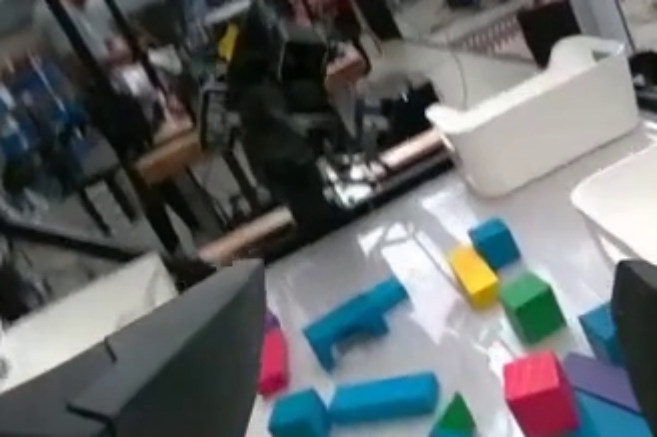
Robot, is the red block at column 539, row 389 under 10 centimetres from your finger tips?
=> no
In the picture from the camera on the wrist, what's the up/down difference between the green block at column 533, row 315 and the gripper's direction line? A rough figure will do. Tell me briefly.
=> Looks like 18 centimetres down.
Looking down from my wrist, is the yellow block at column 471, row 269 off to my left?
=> no
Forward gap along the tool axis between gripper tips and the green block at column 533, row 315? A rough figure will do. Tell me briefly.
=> Roughly 27 centimetres.
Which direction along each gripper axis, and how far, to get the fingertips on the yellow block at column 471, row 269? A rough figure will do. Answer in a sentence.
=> You'd move 6 centimetres right, 19 centimetres down and 36 centimetres forward.
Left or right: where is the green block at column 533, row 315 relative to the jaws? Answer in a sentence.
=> I'm going with right.
